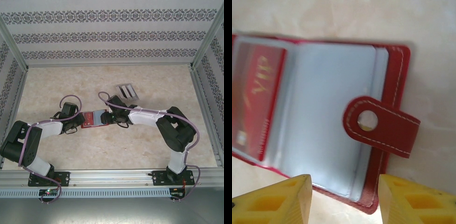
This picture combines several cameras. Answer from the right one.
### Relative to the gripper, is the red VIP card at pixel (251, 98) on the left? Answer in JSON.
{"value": true}

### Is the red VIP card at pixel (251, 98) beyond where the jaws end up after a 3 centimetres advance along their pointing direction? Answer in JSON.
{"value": true}

